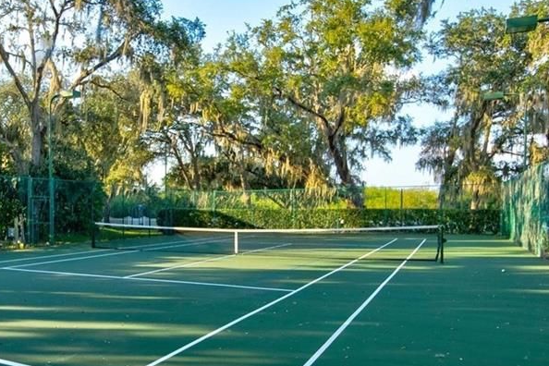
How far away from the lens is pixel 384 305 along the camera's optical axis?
804cm

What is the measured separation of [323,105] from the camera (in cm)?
2872

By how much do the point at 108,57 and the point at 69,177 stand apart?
209 inches

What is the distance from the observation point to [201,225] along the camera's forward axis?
102 feet

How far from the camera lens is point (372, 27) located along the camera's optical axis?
1042 inches

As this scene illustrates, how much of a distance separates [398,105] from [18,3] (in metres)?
21.0

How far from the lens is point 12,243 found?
18.1m

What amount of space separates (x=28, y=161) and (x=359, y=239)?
14.9 m

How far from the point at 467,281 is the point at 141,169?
26.6 meters

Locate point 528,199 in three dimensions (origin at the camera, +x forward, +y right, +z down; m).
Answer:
(18.55, 7.68, 0.54)

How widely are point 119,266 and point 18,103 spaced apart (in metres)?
22.9

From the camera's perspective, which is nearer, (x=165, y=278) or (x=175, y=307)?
(x=175, y=307)

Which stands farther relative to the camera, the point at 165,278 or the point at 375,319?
the point at 165,278

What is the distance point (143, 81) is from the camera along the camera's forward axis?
23804mm

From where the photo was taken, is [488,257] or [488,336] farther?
[488,257]

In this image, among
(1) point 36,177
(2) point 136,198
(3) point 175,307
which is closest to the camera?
(3) point 175,307

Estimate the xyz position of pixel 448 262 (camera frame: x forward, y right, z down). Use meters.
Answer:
(14.55, 4.23, 1.99)

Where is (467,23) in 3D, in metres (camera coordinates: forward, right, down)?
(30.84, 9.62, -8.05)

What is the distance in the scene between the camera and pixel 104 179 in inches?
1347

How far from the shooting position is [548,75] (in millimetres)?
25361

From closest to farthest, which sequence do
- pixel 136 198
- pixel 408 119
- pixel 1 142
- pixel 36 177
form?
pixel 36 177 < pixel 1 142 < pixel 136 198 < pixel 408 119

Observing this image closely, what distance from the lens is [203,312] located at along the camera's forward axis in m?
7.18

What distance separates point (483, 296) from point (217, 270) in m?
5.44
